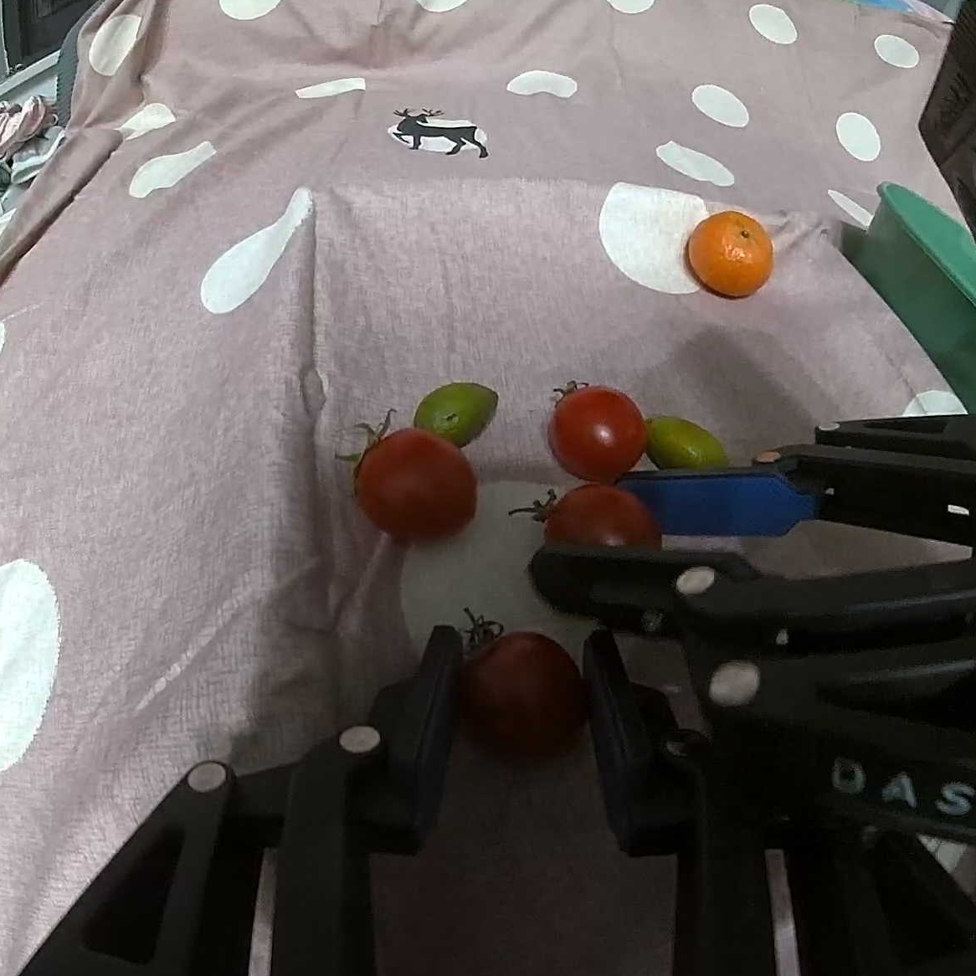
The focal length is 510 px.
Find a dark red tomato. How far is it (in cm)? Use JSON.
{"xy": [412, 485], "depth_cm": 12.5}
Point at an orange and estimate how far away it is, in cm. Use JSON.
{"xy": [728, 250], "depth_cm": 20.6}
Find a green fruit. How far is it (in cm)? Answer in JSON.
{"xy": [459, 408], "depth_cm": 14.9}
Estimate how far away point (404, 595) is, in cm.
13.1
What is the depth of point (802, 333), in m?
0.21
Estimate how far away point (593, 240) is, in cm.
21.5
